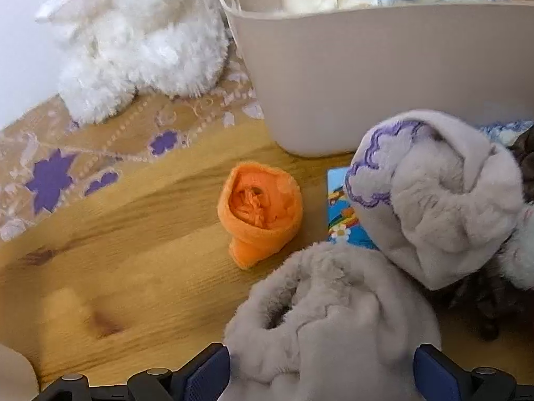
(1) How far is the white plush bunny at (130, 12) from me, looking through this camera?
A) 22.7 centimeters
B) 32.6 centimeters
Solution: A)
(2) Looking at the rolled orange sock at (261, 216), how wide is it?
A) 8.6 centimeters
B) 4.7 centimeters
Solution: B)
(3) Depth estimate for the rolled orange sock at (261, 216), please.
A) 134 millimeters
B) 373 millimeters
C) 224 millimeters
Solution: C)
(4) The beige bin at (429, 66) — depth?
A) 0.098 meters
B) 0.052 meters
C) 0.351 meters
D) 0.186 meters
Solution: D)
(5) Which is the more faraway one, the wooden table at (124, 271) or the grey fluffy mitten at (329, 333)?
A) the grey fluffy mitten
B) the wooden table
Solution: B)
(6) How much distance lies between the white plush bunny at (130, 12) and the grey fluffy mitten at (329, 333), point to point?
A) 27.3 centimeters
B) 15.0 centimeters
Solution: A)
